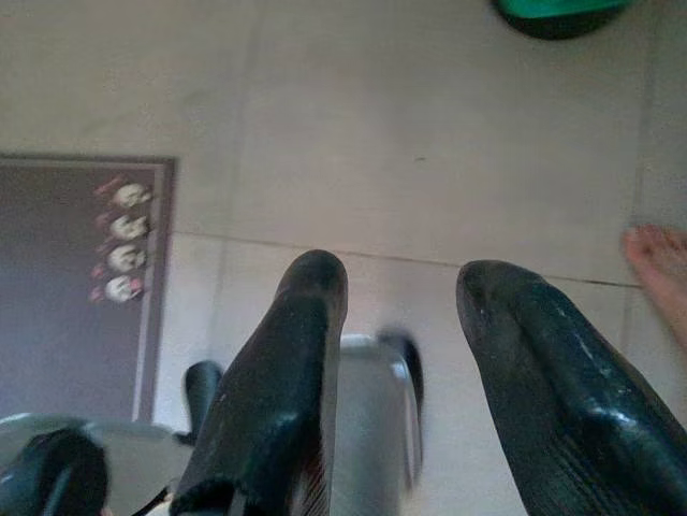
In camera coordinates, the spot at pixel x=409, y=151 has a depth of 630 millimetres.
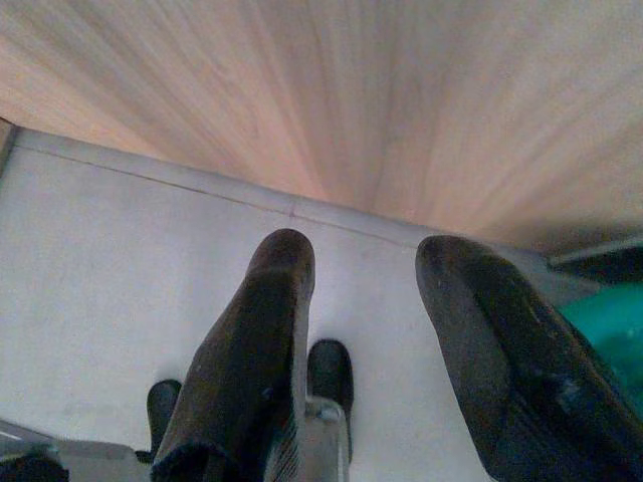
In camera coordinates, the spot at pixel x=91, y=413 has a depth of 666 millimetres.
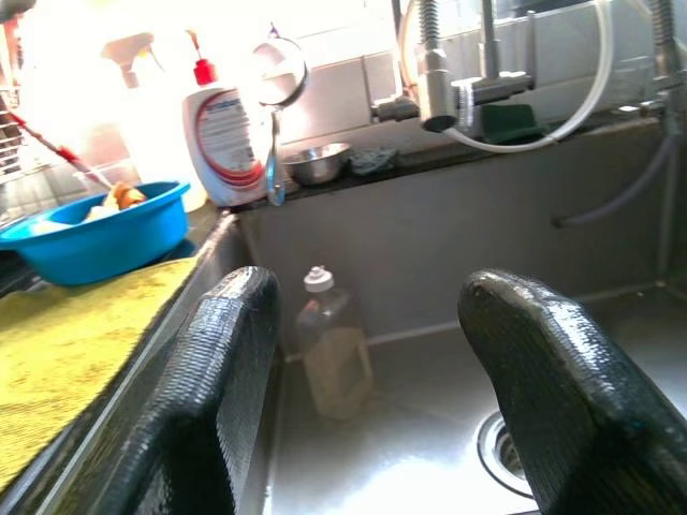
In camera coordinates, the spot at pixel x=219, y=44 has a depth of 477 millimetres.
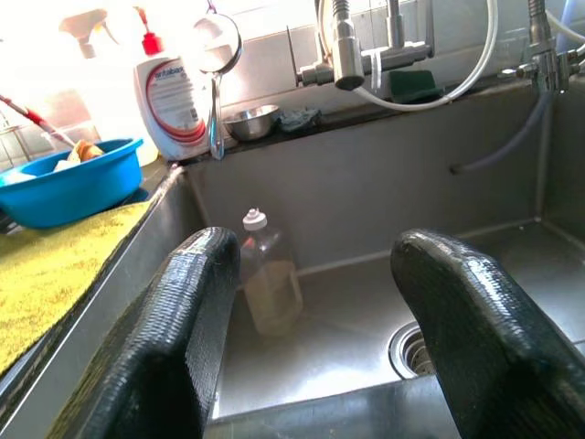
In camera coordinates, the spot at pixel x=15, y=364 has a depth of 184 millimetres.
